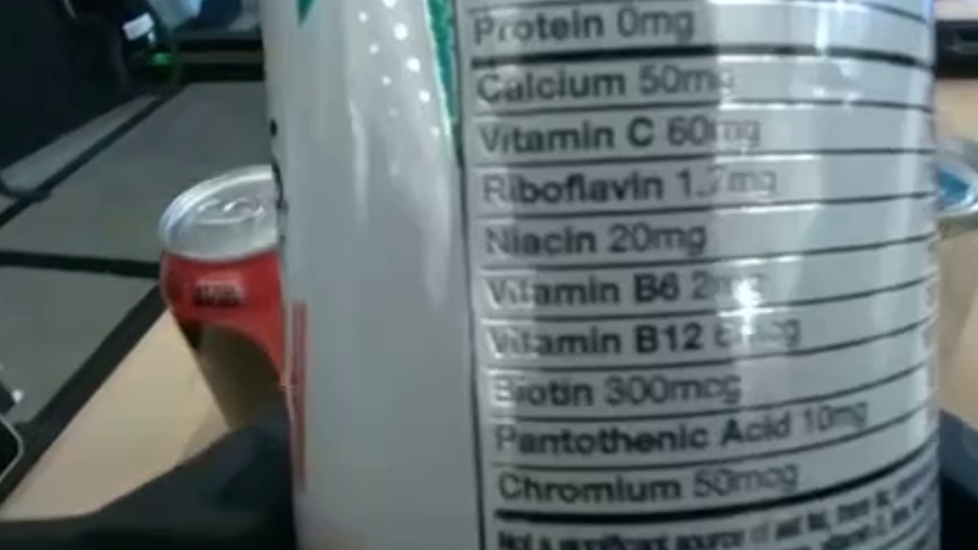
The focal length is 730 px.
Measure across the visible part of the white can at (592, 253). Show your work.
Real size ≈ 5.3 cm
Edge pixels: (283, 253), (934, 253)
Size in the image = 934 - 283 = 651 px
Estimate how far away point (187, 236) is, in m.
0.229
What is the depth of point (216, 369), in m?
0.242
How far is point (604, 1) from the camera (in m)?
0.049
